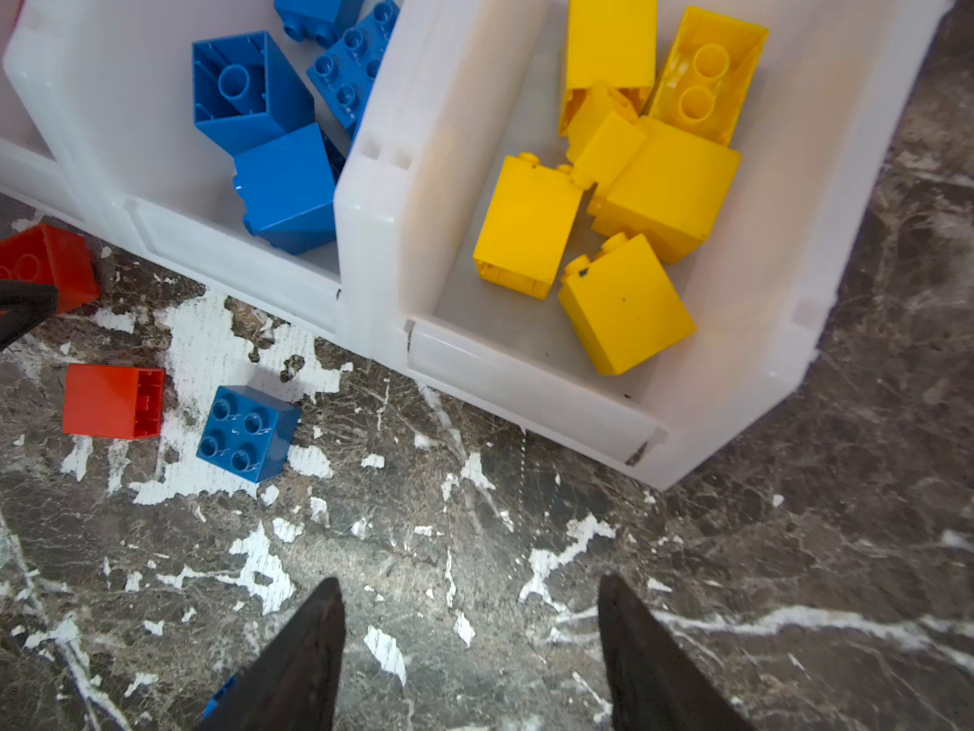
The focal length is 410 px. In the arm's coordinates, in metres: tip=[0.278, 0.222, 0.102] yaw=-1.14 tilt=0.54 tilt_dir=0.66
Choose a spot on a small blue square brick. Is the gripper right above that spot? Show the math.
Small blue square brick: at (250, 427)
Spot straight below the gripper: (492, 497)
Offset right in the image: about -0.103 m
Offset up in the image: about 0.031 m
Image right, in the arm's axes = (cos(yaw), sin(yaw)) = (cos(-1.14), sin(-1.14)) = (0.418, -0.909)
Image up, in the arm's axes = (-sin(yaw), cos(yaw)) = (0.909, 0.418)
Move = offset right * image right + offset up * image up = -0.103 * (0.418, -0.909) + 0.031 * (0.909, 0.418) = (-0.015, 0.107) m
New position = tip + move = (0.278, 0.222) + (-0.015, 0.107) = (0.263, 0.329) m
Distance to move = sqrt((-0.015)^2 + 0.107^2) = 0.108 m
Lined up (within 0.02 m)? 0.108 >= 0.02, so no
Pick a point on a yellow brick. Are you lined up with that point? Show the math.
Yellow brick: at (620, 298)
Spot straight below the gripper: (492, 497)
Offset right in the image: about 0.049 m
Offset up in the image: about 0.076 m
Image right, in the arm's axes = (cos(yaw), sin(yaw)) = (cos(-1.14), sin(-1.14)) = (0.418, -0.909)
Image up, in the arm's axes = (-sin(yaw), cos(yaw)) = (0.909, 0.418)
Move = offset right * image right + offset up * image up = 0.049 * (0.418, -0.909) + 0.076 * (0.909, 0.418) = (0.090, -0.013) m
New position = tip + move = (0.278, 0.222) + (0.090, -0.013) = (0.368, 0.209) m
Distance to move = sqrt(0.090^2 + (-0.013)^2) = 0.091 m
Lined up (within 0.02 m)? 0.091 >= 0.02, so no
